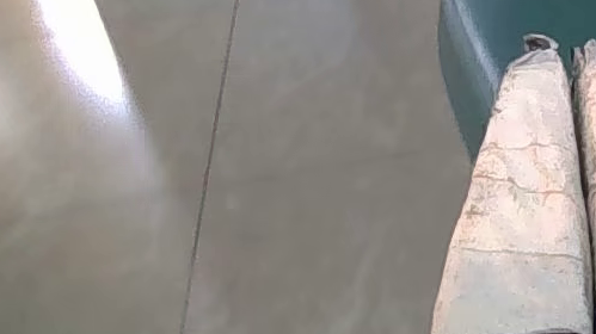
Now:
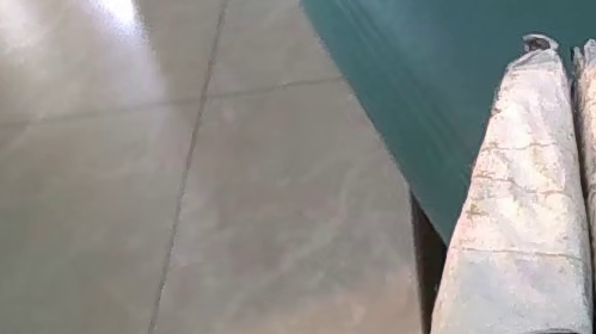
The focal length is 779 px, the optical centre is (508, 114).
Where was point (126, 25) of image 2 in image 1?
[120, 112]
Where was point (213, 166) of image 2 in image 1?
[219, 258]
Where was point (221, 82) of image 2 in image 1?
[223, 169]
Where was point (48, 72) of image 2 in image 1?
[39, 163]
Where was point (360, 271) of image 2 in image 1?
out of view
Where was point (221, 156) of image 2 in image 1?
[227, 248]
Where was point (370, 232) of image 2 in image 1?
[389, 323]
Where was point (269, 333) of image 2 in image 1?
out of view
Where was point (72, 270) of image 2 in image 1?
out of view
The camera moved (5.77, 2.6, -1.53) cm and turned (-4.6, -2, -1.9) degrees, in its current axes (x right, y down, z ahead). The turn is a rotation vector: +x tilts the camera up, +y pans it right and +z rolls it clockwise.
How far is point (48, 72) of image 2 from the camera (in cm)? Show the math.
In image 1: (39, 163)
Lens distortion: too large to triangulate
Estimated depth ≈ 130.5 cm
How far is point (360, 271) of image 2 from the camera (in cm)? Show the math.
In image 1: out of view, so can't triangulate
Estimated depth ≈ 95.8 cm
